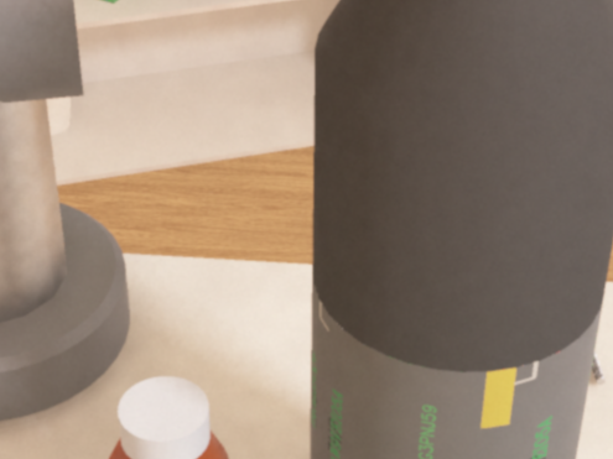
Prompt: For the bottle at (167, 457) and the surface at (74, 259), which is farther from the camera?
A. the surface at (74, 259)
B. the bottle at (167, 457)
Response: A.

Prompt: Distance between the surface at (410, 444) and the bottle at (167, 457) please
A. 8.9 centimetres
B. 5.9 centimetres
C. 3.9 centimetres
Response: A.

Prompt: Where along the depth axis is the surface at (389, 377), counting from the camera?
A. 42.8 centimetres
B. 82.9 centimetres
Response: A.

Prompt: Depth reading at the surface at (487, 428)?
A. 43.3 centimetres
B. 83.7 centimetres
Response: A.

